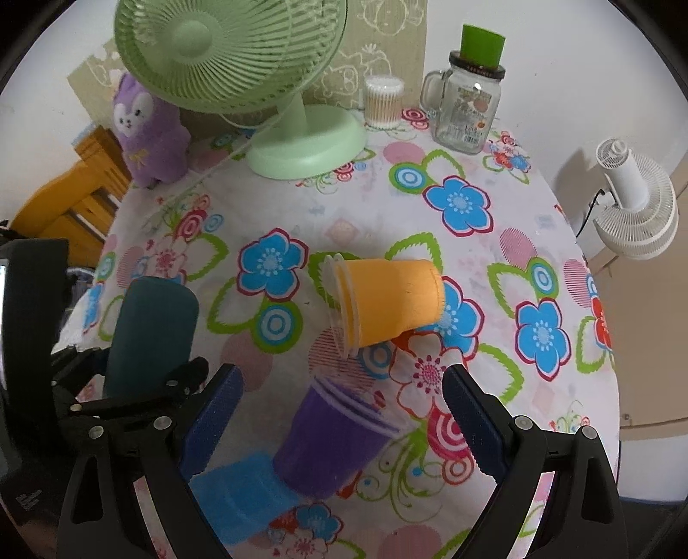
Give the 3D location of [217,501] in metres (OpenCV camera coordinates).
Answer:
(-0.086, 0.143, 0.126)

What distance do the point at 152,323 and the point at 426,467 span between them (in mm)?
232

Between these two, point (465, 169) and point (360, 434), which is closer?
point (360, 434)

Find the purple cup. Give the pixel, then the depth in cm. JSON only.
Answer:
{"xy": [336, 438], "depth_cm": 13.9}

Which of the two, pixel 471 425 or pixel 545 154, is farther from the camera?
pixel 545 154

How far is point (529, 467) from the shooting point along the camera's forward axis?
4.6cm

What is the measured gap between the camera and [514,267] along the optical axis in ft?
0.783

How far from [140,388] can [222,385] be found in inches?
3.38

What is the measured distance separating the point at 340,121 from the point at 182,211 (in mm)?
254

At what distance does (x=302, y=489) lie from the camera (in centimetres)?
13.8

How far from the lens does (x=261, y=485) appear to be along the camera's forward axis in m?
0.140

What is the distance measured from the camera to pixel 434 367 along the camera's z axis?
0.690 ft

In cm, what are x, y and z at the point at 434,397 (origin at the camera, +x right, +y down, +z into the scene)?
(7.7, 8.6, 20.1)

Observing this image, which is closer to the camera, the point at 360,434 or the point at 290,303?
the point at 360,434

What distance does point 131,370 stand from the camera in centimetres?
12.3

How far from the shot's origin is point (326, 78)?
31.3 centimetres

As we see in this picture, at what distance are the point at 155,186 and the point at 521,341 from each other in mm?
558

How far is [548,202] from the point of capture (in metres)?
0.272
